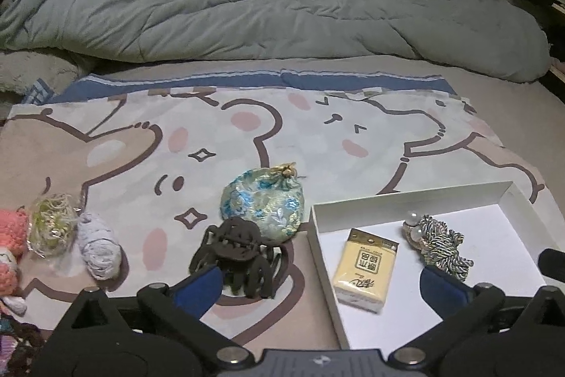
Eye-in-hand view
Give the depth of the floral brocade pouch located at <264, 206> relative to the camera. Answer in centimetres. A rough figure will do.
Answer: Approximately 32 cm.
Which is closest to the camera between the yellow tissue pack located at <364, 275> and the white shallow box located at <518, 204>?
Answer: The yellow tissue pack.
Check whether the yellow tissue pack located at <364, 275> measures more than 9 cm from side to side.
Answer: Nope.
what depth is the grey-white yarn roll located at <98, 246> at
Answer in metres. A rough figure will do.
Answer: Approximately 0.23 m.
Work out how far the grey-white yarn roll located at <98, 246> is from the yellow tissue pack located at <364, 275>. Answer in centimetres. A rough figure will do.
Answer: Approximately 26 cm.
